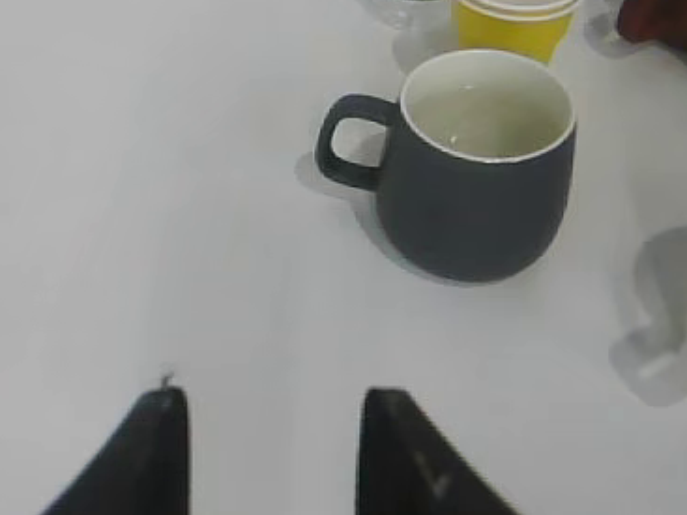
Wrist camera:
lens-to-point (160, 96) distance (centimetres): 53.4
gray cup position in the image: (474, 167)
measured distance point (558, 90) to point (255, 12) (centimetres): 24.6
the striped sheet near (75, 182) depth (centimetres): No striped sheet in this image
